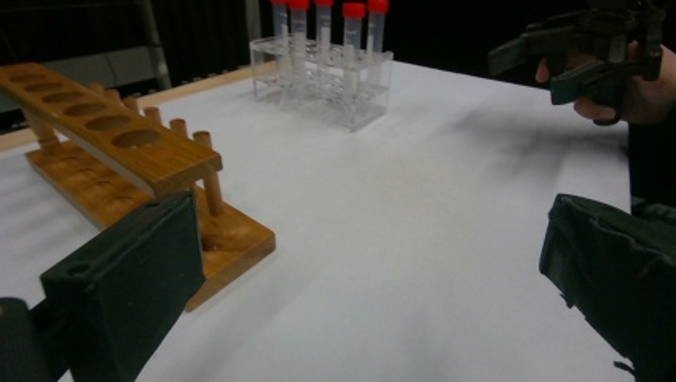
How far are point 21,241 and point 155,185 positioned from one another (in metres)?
0.169

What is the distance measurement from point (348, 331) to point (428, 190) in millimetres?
156

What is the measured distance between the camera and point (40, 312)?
0.053 metres

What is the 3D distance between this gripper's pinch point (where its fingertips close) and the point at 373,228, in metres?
0.144

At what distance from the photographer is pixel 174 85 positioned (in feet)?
7.389

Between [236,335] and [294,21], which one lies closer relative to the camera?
[236,335]

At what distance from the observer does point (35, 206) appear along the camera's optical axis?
0.265 metres

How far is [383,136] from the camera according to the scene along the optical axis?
385 mm

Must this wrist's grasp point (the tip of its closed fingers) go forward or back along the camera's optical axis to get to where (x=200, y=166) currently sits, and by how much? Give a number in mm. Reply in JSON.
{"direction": "forward", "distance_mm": 45}

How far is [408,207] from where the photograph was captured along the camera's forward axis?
27.7 cm

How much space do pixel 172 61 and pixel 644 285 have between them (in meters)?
2.537

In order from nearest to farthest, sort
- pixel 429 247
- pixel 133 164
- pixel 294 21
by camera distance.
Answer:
pixel 133 164 < pixel 429 247 < pixel 294 21

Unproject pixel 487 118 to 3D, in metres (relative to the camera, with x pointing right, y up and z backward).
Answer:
(0.187, 0.092, -0.435)

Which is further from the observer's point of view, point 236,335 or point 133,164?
point 236,335

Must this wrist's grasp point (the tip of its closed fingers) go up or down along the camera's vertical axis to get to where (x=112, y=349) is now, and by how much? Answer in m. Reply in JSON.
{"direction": "down", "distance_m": 0.019}

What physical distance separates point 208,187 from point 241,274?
2.37 inches

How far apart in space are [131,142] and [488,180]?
0.280 metres

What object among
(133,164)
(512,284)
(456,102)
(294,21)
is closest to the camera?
(133,164)

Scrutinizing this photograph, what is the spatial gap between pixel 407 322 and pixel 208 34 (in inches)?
100.52

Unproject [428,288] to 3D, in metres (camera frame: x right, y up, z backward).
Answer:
(0.054, -0.059, -0.209)

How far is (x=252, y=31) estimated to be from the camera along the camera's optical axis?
2571 mm

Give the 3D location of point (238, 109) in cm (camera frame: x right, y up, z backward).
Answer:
(-12.6, 10.4, -43.6)

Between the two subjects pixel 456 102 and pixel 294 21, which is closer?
pixel 294 21

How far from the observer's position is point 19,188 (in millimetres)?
281

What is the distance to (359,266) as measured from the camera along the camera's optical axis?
0.223 meters

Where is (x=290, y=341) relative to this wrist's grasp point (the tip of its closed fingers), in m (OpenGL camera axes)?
(-0.034, -0.070, -0.065)

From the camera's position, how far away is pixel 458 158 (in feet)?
1.140
